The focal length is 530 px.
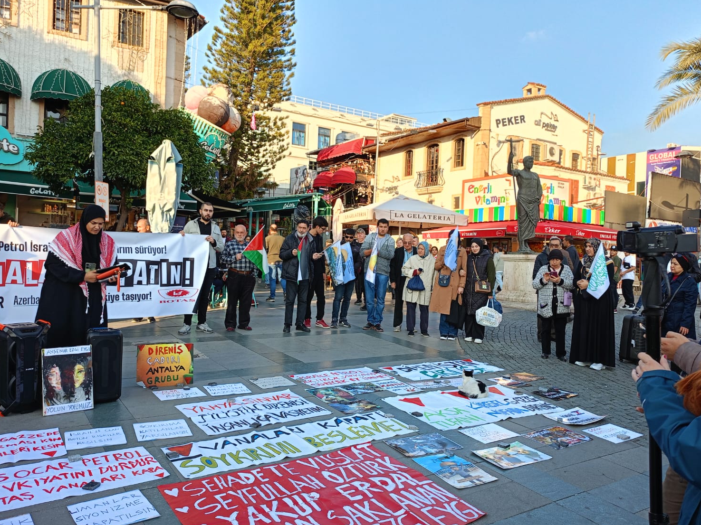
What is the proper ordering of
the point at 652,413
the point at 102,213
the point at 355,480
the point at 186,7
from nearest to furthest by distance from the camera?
the point at 652,413, the point at 355,480, the point at 102,213, the point at 186,7

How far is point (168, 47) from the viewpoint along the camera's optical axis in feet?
74.2

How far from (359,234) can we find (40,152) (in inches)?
427

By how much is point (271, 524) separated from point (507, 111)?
2644 centimetres

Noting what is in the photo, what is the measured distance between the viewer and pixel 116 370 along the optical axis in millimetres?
4988

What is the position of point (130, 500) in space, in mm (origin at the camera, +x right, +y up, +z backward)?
(-1303, -1413, -3167)

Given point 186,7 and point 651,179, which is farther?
point 651,179

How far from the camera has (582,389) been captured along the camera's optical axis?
6262 millimetres

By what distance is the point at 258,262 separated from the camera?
895cm

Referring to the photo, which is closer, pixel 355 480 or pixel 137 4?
pixel 355 480

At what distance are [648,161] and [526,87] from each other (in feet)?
26.3

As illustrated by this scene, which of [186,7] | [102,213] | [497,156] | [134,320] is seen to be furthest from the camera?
[497,156]

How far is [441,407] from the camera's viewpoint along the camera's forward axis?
5255 millimetres

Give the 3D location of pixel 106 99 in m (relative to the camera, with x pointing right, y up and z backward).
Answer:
(-7.57, 5.06, -16.66)

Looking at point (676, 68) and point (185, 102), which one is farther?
point (185, 102)

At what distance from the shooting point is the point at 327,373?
643 centimetres

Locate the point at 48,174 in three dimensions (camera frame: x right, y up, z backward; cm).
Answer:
(-920, 269, -1636)

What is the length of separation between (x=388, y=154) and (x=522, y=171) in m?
16.6

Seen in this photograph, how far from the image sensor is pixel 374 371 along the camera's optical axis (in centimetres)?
667

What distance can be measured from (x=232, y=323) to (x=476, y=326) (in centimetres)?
419

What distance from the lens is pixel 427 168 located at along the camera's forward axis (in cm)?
2902

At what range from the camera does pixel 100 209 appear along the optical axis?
5.05 m

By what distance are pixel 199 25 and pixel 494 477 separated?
25.0 meters
